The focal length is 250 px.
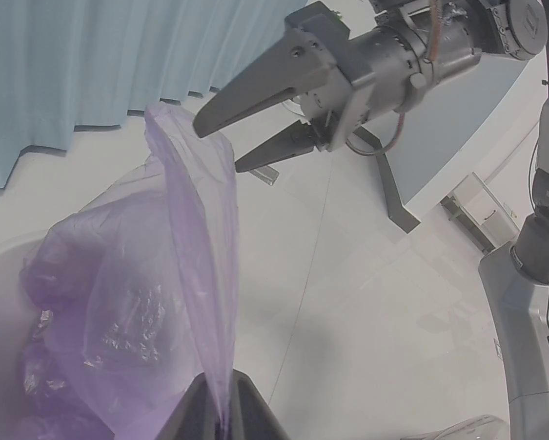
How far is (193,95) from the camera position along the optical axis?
111.3 centimetres

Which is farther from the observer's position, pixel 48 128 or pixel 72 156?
pixel 72 156

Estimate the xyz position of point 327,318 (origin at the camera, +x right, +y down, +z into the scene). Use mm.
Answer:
(140, 244, 620)

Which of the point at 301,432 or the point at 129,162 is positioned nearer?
the point at 301,432

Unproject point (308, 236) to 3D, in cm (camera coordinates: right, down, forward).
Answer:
(10.7, 5.2, 80.7)

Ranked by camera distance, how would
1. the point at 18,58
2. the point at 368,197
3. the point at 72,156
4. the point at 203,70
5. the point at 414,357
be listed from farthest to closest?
the point at 368,197 → the point at 203,70 → the point at 414,357 → the point at 72,156 → the point at 18,58

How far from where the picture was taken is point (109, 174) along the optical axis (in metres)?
0.562

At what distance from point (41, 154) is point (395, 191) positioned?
1529mm

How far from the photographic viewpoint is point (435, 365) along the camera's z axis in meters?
0.721

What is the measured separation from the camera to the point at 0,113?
0.976 ft

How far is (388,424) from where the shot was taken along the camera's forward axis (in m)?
0.493

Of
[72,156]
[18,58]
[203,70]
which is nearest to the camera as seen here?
[18,58]

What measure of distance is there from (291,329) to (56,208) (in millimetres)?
598

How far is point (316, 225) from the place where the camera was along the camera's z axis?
2.872 feet

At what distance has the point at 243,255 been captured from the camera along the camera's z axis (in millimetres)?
620

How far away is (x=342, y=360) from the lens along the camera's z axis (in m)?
0.556

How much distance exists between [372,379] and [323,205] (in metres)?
0.624

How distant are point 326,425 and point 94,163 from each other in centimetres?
83.8

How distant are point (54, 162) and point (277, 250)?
2.132 feet

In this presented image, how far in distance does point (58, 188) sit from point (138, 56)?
1.508 feet

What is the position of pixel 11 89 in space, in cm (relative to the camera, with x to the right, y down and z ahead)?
(-52.3, -29.8, 31.6)

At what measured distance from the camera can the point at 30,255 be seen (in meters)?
0.165

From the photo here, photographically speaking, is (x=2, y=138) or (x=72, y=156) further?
(x=72, y=156)
